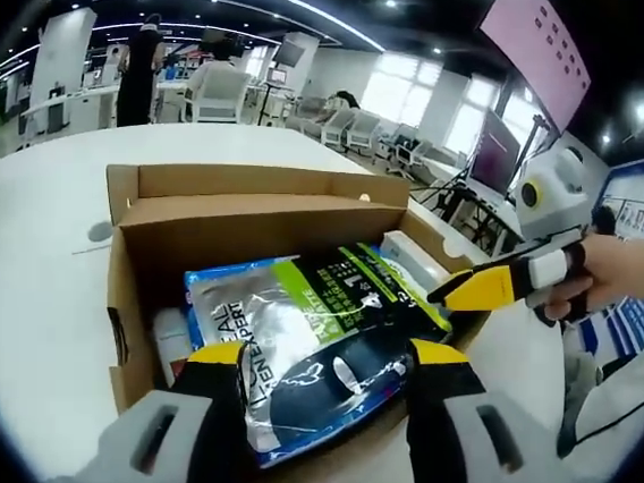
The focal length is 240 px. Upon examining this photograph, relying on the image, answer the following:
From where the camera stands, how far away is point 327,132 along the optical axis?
261.9 cm

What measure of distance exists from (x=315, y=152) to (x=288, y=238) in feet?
1.923

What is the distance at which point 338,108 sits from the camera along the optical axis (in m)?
2.511

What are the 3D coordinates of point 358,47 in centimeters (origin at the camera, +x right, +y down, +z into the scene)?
(86.7, -461.8, 425.4)

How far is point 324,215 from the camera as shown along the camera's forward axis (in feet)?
0.678

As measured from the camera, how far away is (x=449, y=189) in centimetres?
55.3

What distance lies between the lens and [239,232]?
166 mm

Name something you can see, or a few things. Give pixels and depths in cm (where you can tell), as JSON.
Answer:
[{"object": "white table", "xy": [26, 303]}, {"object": "cardboard shoe box", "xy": [230, 219], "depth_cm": 15.7}, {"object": "pale bottle", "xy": [167, 331], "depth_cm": 12.8}, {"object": "white carton", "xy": [412, 257], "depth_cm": 24.0}]

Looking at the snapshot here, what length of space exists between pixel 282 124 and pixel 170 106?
1.805 metres

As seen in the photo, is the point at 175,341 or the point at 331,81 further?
the point at 331,81

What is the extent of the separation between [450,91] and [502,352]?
5.005m

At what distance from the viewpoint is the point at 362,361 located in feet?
0.425

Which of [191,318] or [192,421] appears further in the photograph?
[191,318]

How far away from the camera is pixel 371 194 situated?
32.8 cm

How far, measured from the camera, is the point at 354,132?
3.049 m

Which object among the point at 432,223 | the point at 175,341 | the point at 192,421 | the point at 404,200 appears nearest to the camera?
the point at 192,421

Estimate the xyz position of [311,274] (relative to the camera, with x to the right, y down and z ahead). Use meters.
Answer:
(-0.008, 0.025, 0.176)

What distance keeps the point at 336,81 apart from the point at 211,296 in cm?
628.9
